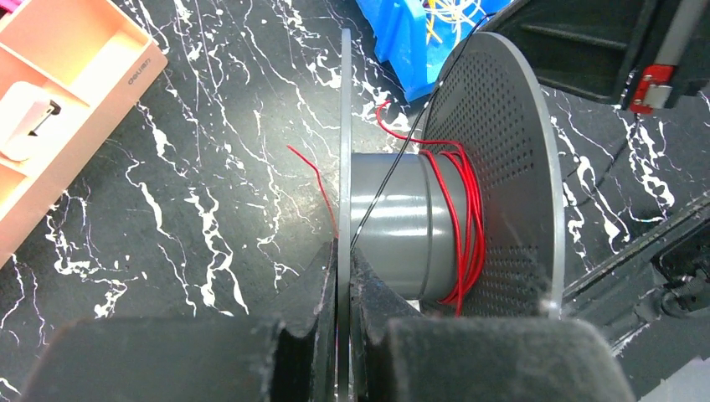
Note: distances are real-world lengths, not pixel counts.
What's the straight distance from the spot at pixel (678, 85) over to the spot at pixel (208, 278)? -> 356 mm
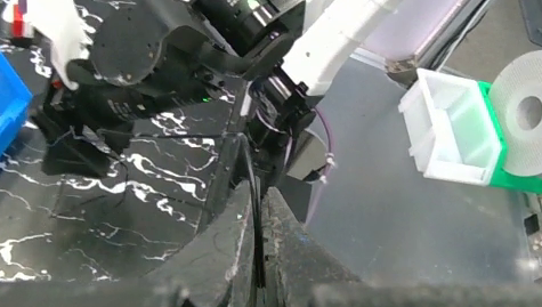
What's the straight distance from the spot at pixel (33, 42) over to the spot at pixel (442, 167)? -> 611 mm
